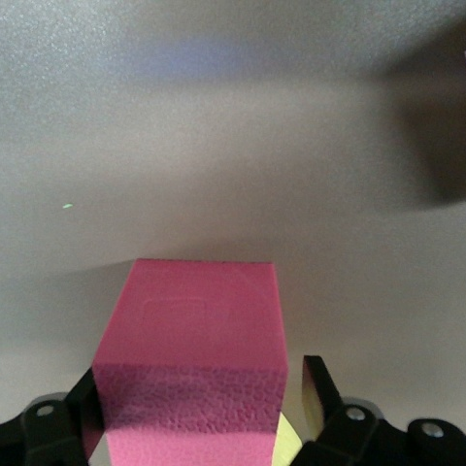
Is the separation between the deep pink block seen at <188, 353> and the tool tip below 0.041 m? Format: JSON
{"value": false}
